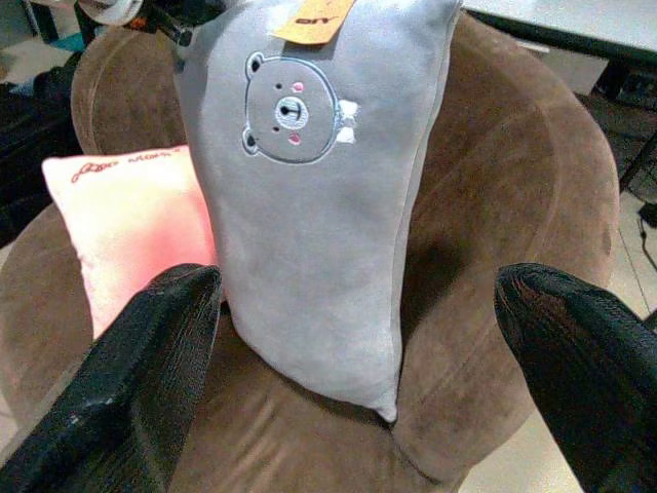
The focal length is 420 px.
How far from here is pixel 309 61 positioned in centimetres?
28.3

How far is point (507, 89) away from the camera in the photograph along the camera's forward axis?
0.533 meters

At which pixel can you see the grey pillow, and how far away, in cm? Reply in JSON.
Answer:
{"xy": [318, 195], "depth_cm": 32.5}

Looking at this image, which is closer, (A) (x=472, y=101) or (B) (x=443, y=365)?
(B) (x=443, y=365)

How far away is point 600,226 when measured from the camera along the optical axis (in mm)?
418

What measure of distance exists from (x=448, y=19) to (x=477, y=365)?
29.2 cm

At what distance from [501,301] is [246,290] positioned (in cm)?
35.1

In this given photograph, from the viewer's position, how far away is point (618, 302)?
2.88 inches

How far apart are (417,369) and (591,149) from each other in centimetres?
31.3

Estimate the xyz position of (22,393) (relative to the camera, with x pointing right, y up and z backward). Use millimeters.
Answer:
(-371, -183, -510)

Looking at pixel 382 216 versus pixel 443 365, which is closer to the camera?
pixel 382 216

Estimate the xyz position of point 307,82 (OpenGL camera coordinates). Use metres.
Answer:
(-0.014, 0.110, -0.287)

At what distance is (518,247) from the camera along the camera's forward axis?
40.6 cm

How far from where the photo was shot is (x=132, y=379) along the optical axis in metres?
0.061

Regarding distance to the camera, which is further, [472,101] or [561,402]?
[472,101]

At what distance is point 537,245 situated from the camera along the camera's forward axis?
1.321ft

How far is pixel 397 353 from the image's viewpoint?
0.422 m

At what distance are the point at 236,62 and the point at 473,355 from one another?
0.325 meters
